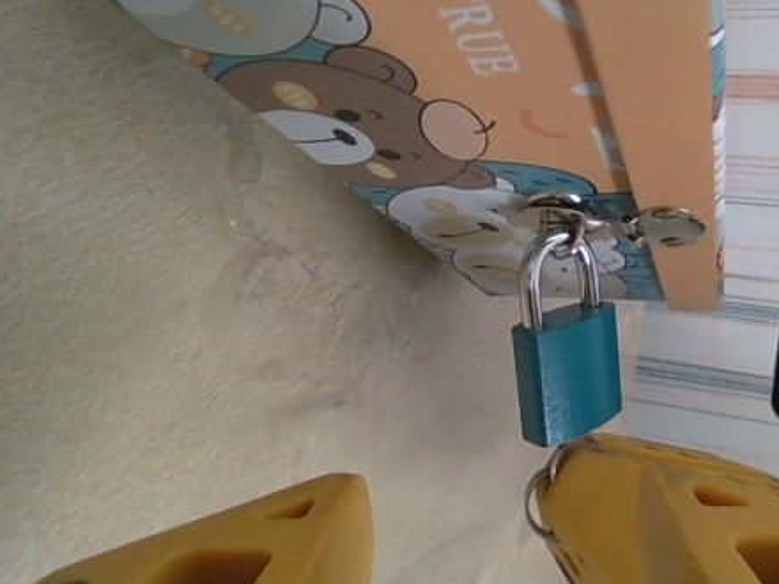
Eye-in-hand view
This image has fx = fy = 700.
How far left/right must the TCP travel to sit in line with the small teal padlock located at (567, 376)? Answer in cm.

1.2 to the right

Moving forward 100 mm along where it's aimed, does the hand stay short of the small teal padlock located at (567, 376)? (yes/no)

No.

